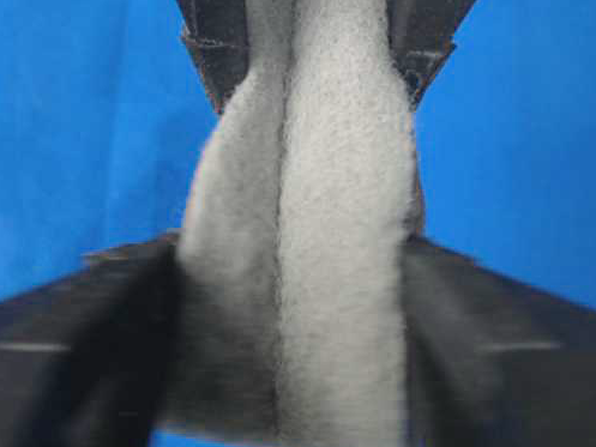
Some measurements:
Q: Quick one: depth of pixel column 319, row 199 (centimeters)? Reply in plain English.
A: The z-distance from the camera to pixel column 319, row 199 is 14.7 centimeters.
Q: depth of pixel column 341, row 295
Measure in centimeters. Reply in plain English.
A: Pixel column 341, row 295 lies at roughly 14.6 centimeters from the camera.
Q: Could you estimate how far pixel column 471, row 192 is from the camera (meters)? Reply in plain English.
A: The distance from the camera to pixel column 471, row 192 is 0.327 meters.
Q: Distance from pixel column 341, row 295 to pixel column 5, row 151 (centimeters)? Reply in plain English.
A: As the crow flies, pixel column 5, row 151 to pixel column 341, row 295 is 23.8 centimeters.
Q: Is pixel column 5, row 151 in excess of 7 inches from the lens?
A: yep
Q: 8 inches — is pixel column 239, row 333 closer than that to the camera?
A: yep
